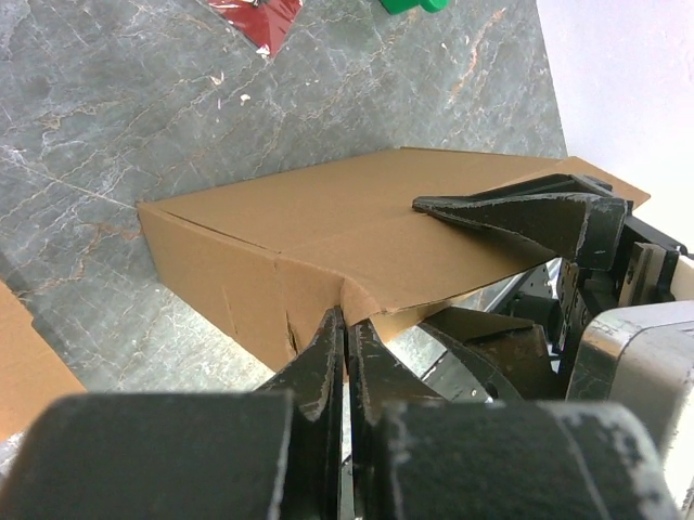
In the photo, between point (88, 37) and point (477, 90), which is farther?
point (477, 90)

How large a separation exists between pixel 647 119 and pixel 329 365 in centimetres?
73.1

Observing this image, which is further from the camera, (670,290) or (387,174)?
(387,174)

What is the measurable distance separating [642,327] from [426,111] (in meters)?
0.436

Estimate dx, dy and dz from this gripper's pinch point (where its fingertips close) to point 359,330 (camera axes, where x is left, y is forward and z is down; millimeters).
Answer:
(-4, -30, 0)

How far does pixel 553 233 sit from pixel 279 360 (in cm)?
12.3

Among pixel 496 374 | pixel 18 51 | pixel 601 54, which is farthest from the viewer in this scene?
pixel 601 54

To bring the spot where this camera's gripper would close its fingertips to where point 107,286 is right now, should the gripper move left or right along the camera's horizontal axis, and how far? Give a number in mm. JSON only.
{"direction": "left", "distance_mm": 168}

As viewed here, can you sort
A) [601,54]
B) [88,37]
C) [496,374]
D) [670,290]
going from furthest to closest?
[601,54]
[88,37]
[496,374]
[670,290]

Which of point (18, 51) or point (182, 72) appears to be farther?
point (182, 72)

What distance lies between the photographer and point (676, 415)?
0.242ft

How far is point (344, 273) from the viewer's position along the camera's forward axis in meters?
0.145

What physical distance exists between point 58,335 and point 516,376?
0.280 m

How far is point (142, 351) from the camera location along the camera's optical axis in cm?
30.9

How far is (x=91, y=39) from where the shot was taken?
276mm

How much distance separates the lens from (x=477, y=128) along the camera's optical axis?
1.766 feet

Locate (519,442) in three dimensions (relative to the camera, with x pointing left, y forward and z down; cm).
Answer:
(-1.2, 3.1, 1.3)

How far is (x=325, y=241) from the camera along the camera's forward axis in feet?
0.601

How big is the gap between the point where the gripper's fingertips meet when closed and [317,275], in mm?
18

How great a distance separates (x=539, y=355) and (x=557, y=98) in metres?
0.622

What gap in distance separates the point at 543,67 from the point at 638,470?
0.723m

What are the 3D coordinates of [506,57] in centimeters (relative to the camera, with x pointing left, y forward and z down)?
(-20.7, 57.0, -27.5)

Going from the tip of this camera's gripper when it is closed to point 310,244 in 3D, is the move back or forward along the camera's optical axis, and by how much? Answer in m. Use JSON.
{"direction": "forward", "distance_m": 0.031}

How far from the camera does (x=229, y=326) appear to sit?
0.736 ft

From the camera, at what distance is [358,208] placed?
23.2cm

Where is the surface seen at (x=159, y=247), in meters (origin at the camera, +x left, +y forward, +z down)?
(0.128, 0.281, -0.009)

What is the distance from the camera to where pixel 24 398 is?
255mm
